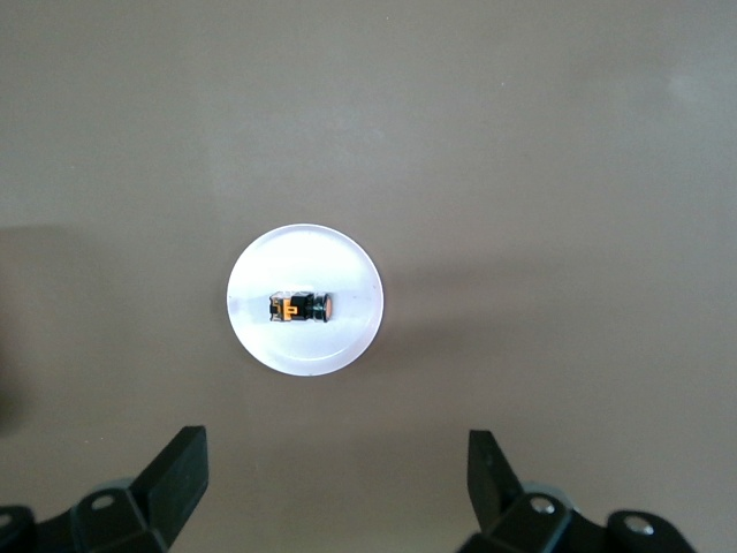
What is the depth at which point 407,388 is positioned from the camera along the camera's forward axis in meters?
0.571

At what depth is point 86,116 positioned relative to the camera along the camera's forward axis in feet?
1.657

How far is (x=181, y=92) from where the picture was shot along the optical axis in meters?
0.504

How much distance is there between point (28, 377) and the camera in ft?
1.823

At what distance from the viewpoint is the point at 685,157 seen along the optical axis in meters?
0.531

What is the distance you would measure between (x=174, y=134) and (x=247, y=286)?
19.4cm

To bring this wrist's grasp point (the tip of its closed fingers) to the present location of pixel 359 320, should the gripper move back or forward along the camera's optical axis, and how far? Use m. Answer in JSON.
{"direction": "forward", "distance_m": 0.385}

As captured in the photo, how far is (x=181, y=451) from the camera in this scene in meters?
0.131

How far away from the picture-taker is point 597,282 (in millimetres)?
555

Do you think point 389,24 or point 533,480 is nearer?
point 389,24

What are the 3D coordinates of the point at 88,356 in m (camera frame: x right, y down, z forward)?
(-0.355, 0.098, 0.553)

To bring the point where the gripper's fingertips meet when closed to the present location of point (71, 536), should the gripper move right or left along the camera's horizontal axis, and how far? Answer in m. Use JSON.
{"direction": "left", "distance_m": 0.055}

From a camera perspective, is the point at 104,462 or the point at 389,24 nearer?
the point at 389,24

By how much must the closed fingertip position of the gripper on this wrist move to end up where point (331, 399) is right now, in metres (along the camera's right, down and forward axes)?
(-0.041, 0.095, 0.407)

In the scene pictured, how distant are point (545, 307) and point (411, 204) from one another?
212mm

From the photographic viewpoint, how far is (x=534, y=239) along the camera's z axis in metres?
0.543

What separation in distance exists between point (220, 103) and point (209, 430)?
1.327 feet

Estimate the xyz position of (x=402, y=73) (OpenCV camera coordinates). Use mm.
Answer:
(36, -235, 507)

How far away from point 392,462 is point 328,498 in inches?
3.90

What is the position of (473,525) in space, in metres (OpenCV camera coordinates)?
(0.140, 0.338, 0.604)

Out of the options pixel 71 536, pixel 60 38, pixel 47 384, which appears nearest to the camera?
pixel 71 536

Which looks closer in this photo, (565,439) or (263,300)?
(263,300)

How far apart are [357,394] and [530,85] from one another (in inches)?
16.80

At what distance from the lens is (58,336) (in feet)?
1.798

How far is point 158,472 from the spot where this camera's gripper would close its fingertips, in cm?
6.5

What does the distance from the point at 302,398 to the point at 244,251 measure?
0.201 m

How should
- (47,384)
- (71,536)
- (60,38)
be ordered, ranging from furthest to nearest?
(47,384)
(60,38)
(71,536)
